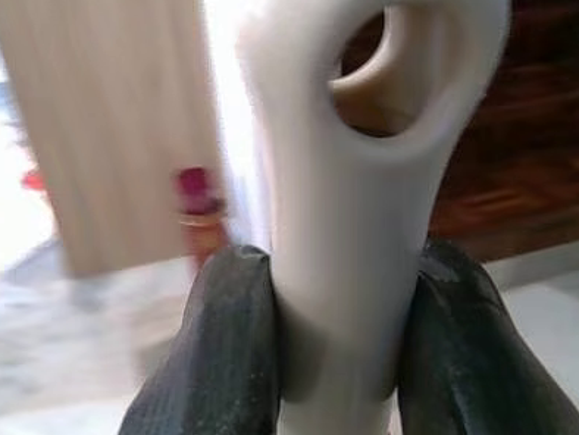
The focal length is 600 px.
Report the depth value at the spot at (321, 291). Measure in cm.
Roughly 7.6 cm from the viewpoint.
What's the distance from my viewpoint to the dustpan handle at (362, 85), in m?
0.069 m, roughly.
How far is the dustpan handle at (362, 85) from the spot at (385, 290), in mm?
Somewhere around 26 mm.
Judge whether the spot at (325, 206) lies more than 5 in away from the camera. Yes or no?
No.
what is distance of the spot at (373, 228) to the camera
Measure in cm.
Maybe 7.0 cm.
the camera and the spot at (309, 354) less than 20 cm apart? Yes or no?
Yes.
